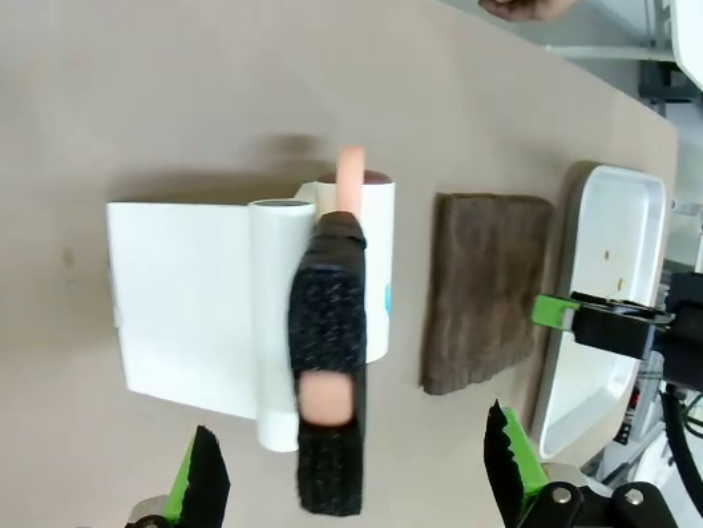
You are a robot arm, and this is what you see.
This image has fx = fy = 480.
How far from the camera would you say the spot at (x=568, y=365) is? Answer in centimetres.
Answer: 57.6
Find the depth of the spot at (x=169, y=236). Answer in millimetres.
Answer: 210
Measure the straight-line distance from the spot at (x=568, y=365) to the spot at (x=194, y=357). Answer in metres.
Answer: 0.513
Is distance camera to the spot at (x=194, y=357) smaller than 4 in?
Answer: No
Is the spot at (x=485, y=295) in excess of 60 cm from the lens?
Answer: No
